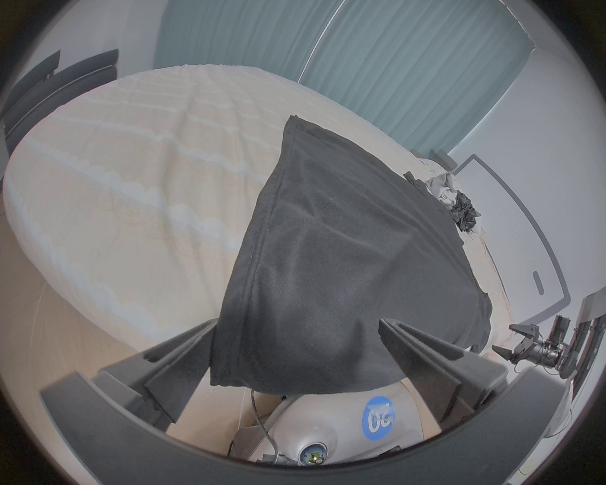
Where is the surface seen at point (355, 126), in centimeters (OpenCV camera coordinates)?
(21.0, -45.7, 53.8)

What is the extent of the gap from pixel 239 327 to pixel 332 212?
5.36 inches

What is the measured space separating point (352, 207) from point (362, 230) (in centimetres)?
3.1

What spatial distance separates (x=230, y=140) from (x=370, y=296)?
0.23 metres

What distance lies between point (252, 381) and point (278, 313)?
0.150 feet

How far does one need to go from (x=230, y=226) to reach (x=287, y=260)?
0.160ft

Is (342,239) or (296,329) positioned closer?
(296,329)

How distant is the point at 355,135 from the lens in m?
0.43

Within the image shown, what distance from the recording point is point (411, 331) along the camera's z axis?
67 millimetres

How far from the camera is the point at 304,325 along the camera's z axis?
0.10m

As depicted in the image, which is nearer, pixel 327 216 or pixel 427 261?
pixel 327 216

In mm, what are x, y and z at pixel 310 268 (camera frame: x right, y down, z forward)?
(7, 20, 125)

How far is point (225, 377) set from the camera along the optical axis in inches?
2.74

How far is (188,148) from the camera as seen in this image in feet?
0.44

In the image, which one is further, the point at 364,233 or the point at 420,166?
the point at 420,166

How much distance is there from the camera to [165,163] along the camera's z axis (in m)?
0.11

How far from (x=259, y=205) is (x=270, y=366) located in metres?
0.12

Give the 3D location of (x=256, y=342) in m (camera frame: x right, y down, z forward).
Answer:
(-0.028, 0.060, 0.088)

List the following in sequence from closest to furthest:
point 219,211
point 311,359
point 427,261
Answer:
1. point 311,359
2. point 219,211
3. point 427,261

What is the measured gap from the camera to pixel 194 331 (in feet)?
0.22

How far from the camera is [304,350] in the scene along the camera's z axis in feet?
0.31

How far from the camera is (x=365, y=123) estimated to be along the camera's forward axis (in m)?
0.75

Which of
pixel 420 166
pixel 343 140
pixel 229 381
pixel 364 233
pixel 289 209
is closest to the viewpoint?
pixel 229 381
